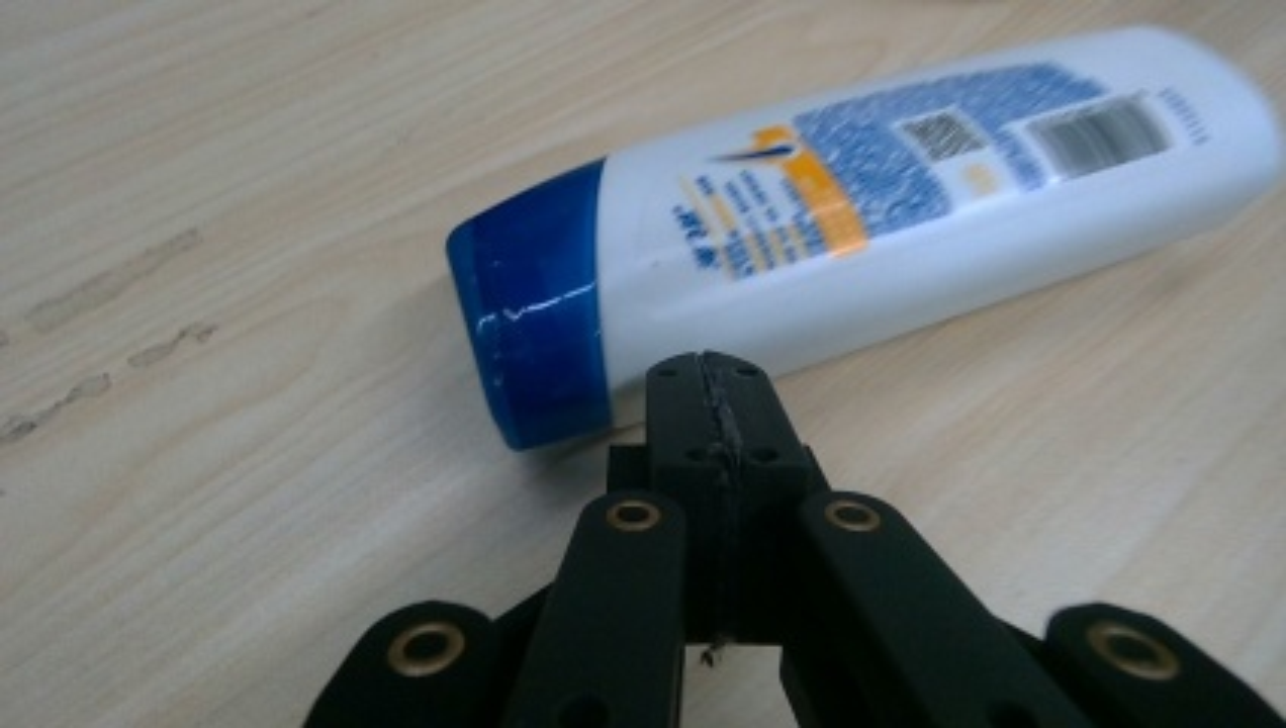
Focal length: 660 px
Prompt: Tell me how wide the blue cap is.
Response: About 2.3 cm

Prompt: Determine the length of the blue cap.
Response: About 4.8 cm

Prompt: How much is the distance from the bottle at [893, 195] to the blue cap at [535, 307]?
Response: About 6.9 cm

